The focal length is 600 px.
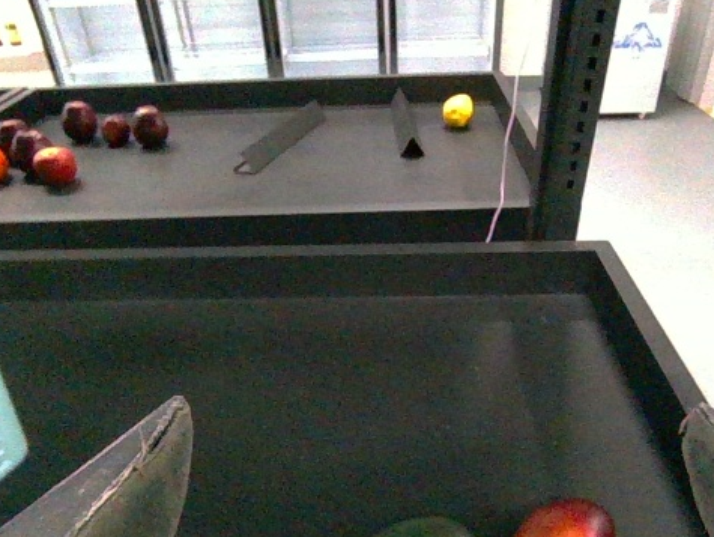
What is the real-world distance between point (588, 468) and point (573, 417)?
71 millimetres

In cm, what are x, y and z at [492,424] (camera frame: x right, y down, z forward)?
(14.4, 16.6, 62.3)

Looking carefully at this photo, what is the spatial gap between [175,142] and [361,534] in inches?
43.78

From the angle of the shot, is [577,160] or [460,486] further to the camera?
[577,160]

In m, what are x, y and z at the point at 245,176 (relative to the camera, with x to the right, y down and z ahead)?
(-0.220, -0.182, 1.211)

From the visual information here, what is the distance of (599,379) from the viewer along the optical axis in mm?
672

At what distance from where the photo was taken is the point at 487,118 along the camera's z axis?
4.736ft

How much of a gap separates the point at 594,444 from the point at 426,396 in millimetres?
184

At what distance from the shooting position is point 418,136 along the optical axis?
1344 millimetres

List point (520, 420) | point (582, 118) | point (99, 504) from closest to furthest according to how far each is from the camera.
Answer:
point (99, 504) < point (520, 420) < point (582, 118)

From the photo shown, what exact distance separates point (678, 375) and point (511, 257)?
27.1 cm

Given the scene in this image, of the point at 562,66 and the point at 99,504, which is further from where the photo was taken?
the point at 562,66

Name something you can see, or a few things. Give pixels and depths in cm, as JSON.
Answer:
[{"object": "lemon", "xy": [459, 112], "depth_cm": 137.1}, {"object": "post", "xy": [577, 69], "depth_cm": 68.3}]

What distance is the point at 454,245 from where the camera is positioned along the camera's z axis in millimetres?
812

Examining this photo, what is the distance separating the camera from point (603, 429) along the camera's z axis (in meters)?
0.61

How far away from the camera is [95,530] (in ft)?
0.23

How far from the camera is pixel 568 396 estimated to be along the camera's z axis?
652mm

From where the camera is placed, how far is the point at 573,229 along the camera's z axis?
2.678ft
